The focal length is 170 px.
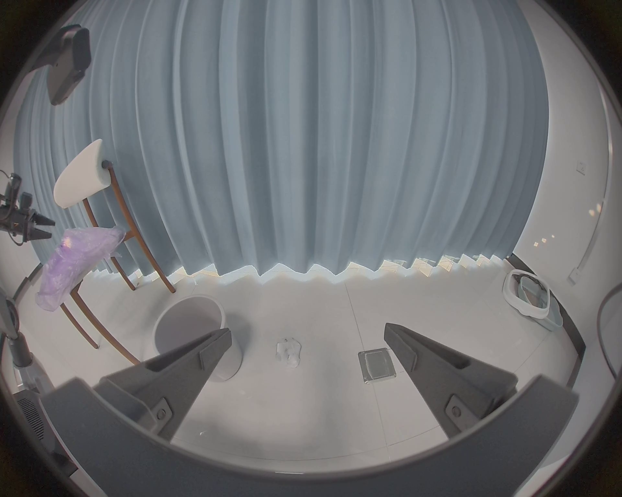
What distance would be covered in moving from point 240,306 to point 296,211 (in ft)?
1.61

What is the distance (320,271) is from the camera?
0.91m

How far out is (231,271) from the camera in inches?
35.37

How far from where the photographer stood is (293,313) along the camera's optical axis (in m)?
0.69

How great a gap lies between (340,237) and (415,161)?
45.1 centimetres

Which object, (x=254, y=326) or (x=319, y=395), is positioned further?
(x=254, y=326)

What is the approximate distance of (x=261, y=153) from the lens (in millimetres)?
579

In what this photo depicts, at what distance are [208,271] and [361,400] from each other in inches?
37.97

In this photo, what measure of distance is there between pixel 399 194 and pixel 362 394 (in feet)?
2.48

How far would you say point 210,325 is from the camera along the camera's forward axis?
20.44 inches

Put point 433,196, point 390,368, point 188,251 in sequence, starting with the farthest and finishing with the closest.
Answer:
1. point 188,251
2. point 433,196
3. point 390,368

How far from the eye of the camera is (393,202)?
64.9 centimetres

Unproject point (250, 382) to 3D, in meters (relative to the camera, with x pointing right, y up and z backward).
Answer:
(-0.199, -0.444, -0.450)

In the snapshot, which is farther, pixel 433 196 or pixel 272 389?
pixel 433 196

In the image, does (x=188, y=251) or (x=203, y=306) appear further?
(x=188, y=251)

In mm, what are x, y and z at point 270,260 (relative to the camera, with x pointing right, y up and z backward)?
(-205, -60, -855)

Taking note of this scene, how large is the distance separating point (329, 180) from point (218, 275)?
2.524 ft

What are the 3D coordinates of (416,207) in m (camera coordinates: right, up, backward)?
(0.486, 0.190, -0.681)

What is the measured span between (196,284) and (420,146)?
125.6 centimetres

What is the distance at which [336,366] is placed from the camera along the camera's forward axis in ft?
1.67

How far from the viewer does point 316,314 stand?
2.261ft

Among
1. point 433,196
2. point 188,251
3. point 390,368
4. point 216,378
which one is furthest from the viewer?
point 188,251

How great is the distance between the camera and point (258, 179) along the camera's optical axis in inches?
24.20
